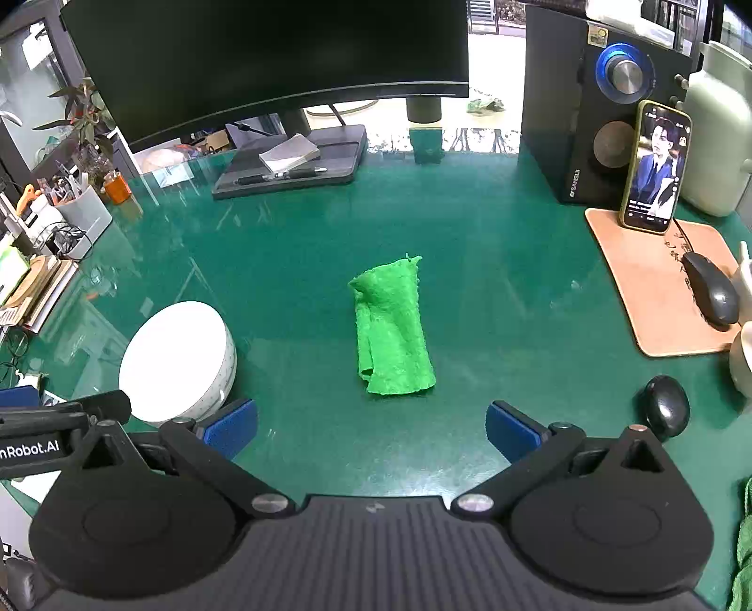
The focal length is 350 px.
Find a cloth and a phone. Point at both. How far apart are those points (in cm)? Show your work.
Cloth: at (393, 355), depth ~ 25.6 cm
Phone: at (646, 191), depth ~ 27.9 cm
Difference across the image ~ 33.7 cm
Depth difference = 27.9 - 25.6 = 2.3 cm
Total distance = sqrt(difference across the image**2 + depth difference**2) = sqrt(33.7**2 + 2.3**2) = 33.8 cm
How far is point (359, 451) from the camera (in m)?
0.235
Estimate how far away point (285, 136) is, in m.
0.528
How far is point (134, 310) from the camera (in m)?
0.357
